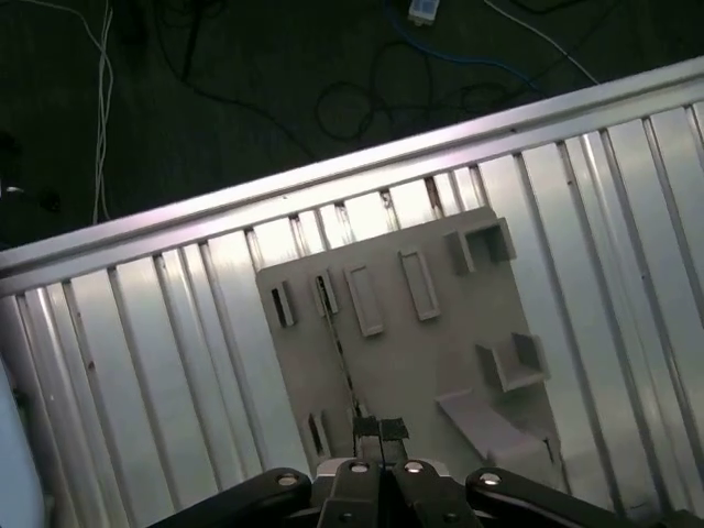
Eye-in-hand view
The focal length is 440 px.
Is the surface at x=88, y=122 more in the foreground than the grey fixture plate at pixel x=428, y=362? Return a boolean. false
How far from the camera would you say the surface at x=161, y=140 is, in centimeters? 120.3
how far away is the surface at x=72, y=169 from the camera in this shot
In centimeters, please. 120.2
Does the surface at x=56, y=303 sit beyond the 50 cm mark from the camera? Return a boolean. false
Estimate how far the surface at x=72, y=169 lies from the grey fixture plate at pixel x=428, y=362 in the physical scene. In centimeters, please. 124.5
